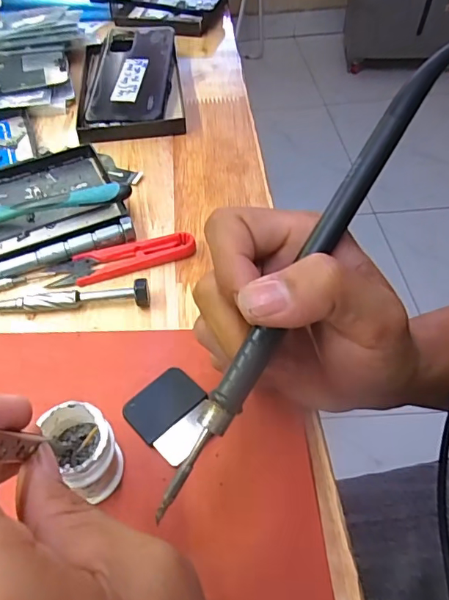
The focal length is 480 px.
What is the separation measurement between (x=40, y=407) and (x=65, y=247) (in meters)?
0.114

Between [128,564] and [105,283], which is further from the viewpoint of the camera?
[105,283]

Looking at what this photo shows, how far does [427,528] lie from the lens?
34.0cm

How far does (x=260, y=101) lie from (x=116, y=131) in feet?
4.595

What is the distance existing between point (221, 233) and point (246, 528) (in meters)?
0.130

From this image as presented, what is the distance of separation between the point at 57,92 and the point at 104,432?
354 millimetres

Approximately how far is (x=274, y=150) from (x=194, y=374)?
1.370 m

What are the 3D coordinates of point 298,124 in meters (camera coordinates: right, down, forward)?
(0.237, -0.589, 1.610)

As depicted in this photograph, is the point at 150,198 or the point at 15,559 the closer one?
the point at 15,559

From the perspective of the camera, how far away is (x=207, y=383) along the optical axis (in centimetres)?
26.0

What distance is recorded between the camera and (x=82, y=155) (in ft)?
1.251

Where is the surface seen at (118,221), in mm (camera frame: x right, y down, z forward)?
(-75, -56, 323)

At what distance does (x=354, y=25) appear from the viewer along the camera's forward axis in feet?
5.085

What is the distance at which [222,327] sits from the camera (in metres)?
0.203

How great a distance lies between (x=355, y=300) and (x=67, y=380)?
15.9 cm

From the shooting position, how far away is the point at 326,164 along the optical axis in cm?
147.4

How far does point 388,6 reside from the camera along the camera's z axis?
1.485 m

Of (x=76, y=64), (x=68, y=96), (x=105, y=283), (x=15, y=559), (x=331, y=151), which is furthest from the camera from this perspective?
(x=331, y=151)

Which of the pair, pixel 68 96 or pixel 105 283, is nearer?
pixel 105 283

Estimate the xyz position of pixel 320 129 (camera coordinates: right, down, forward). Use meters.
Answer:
(0.303, -0.559, 1.583)

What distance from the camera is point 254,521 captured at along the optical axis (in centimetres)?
22.0

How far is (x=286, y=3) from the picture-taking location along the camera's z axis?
1728mm

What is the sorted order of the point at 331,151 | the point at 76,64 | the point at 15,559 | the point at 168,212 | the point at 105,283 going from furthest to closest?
1. the point at 331,151
2. the point at 76,64
3. the point at 168,212
4. the point at 105,283
5. the point at 15,559
